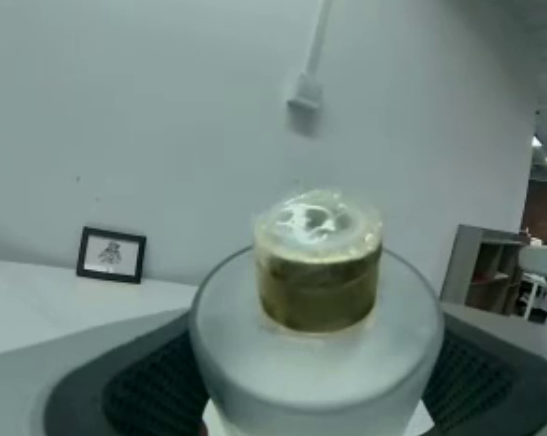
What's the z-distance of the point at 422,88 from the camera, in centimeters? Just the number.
101.4
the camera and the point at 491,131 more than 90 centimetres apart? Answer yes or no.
Yes.
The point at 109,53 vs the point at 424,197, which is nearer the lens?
point at 109,53
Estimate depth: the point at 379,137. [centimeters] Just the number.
96.0
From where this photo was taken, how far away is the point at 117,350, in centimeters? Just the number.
8.3
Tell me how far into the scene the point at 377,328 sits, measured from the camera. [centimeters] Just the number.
8.7
